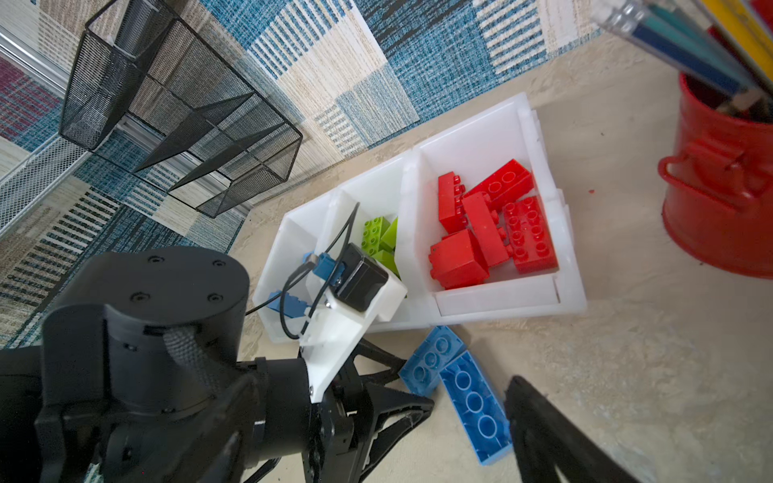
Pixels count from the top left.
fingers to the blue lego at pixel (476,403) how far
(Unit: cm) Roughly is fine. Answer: About 15 centimetres.
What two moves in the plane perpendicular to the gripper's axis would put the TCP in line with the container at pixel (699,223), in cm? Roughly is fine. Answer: I'd say 19 centimetres to the right and 2 centimetres up.
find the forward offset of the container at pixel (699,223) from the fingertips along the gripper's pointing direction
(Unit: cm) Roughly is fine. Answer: Approximately 9 centimetres.
